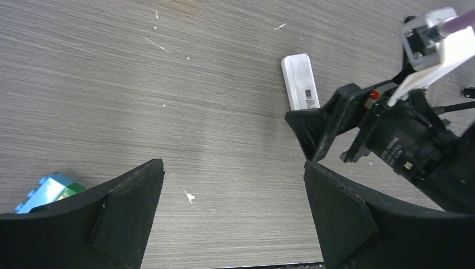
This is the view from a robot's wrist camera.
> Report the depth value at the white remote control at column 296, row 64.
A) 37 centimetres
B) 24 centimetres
A
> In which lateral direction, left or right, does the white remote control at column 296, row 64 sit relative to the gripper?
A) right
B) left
A
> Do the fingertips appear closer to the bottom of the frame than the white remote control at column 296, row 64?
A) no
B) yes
B
